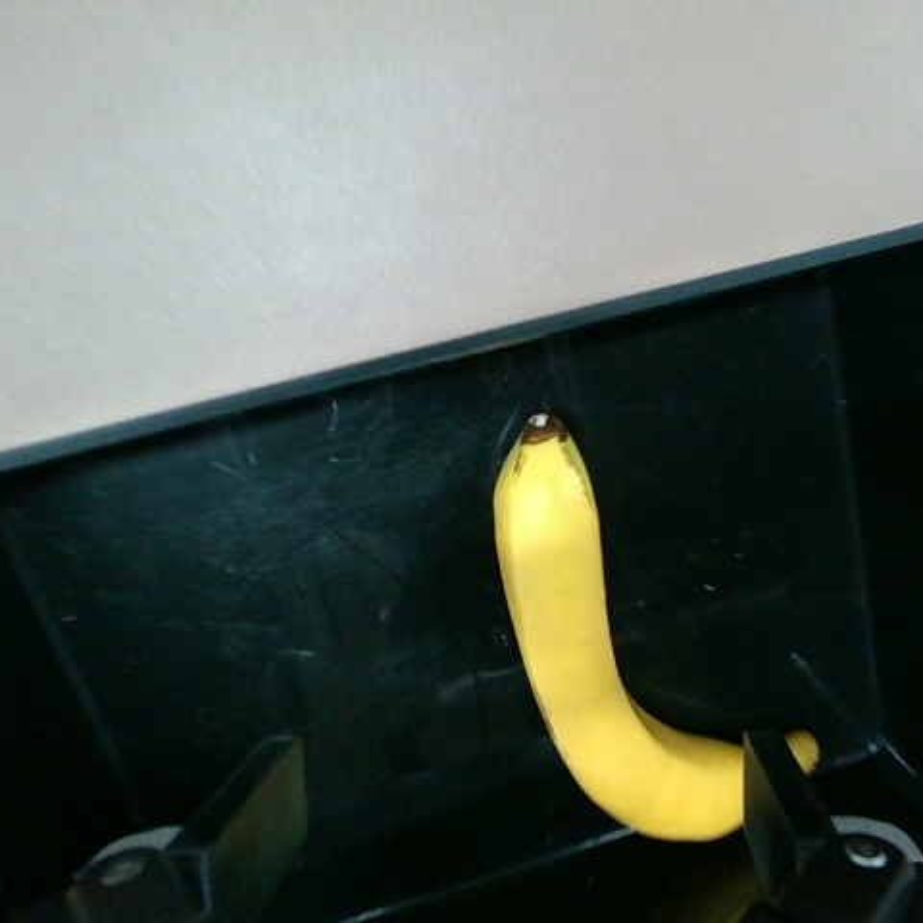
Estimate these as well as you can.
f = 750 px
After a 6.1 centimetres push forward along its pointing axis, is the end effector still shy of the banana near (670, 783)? yes
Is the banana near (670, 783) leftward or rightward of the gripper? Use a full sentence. In the photo, the banana near (670, 783) is found to the right of the gripper.
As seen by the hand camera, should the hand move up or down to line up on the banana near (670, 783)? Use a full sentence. Seen from the hand camera, aiming at the banana near (670, 783) calls for a shift down.
